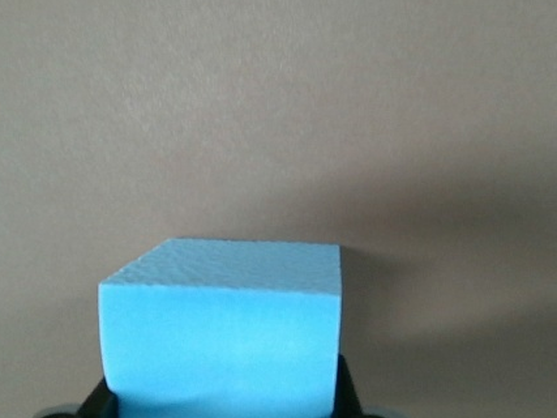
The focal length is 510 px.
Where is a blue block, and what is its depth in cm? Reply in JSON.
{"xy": [219, 331], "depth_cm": 12.2}
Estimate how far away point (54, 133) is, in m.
0.187
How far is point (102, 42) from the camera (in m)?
0.181
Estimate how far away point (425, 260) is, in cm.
17.1
